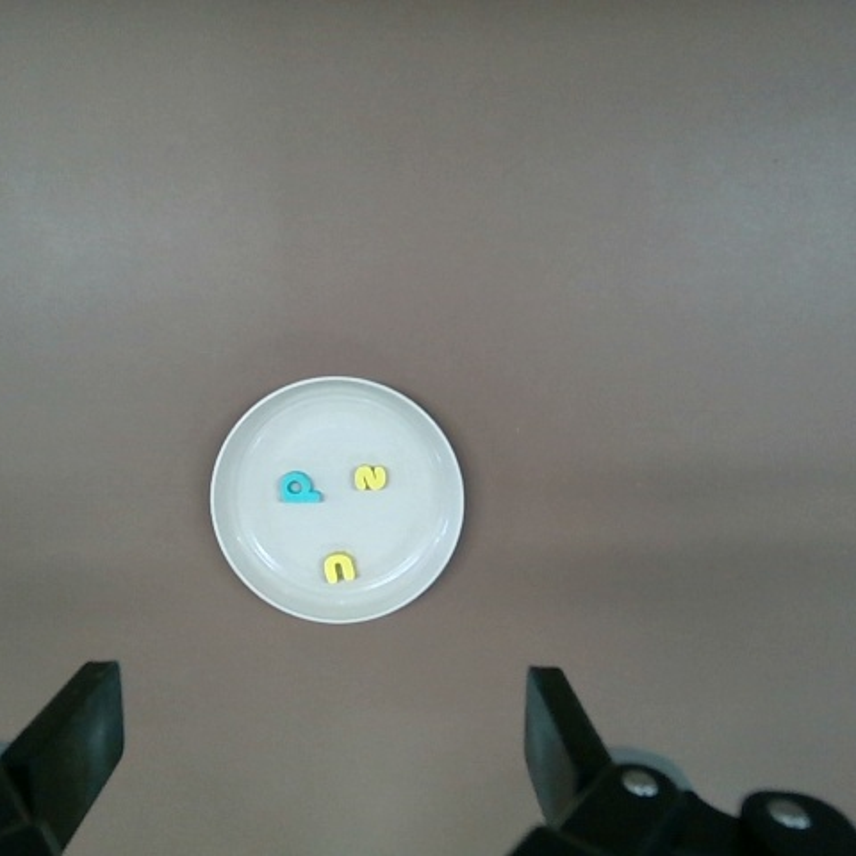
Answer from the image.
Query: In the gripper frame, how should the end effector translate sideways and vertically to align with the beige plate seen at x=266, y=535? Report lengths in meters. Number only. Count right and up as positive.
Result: (-0.07, -0.07)
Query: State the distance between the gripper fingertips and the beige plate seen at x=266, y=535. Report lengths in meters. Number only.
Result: 0.41
